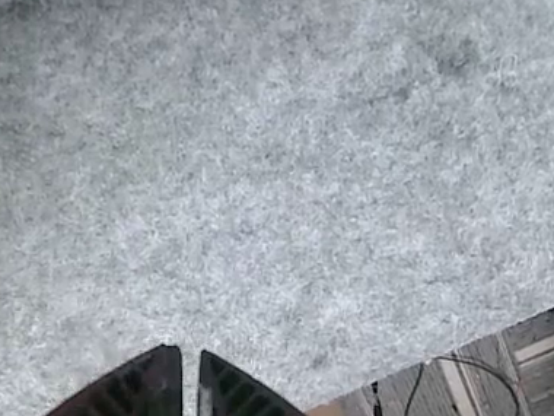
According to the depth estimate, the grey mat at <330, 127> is 0.22 metres from the camera.
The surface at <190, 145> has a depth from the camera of 0.22 metres.
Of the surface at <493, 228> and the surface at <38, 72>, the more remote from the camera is the surface at <493, 228>.
